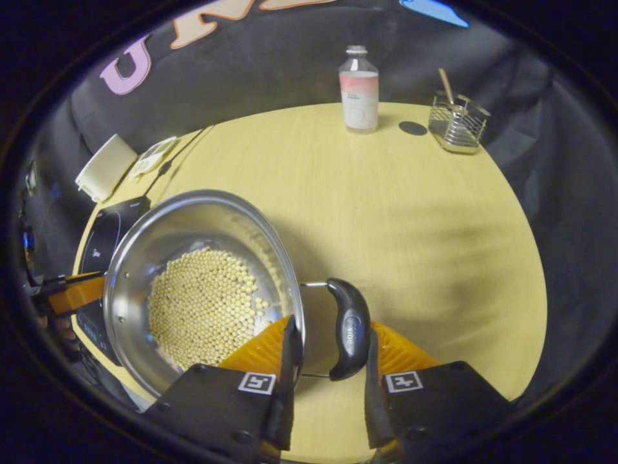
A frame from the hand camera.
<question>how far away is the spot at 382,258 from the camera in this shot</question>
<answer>That's 0.204 m.</answer>
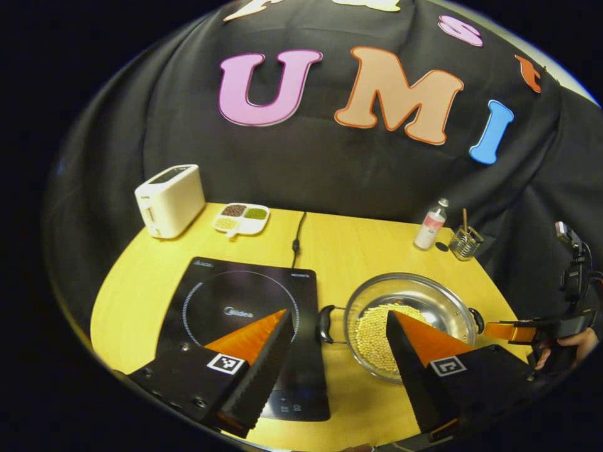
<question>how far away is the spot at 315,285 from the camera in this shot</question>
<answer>That's 0.356 m.</answer>
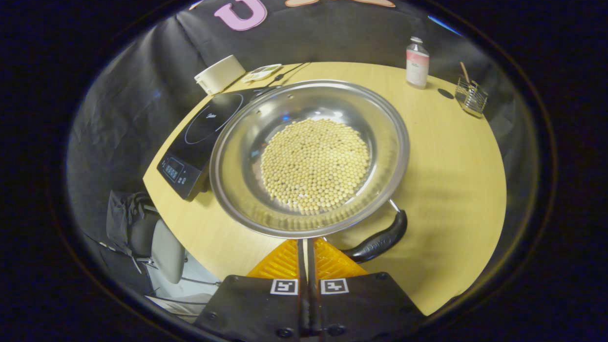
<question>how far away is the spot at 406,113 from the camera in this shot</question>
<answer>That's 0.251 m.</answer>
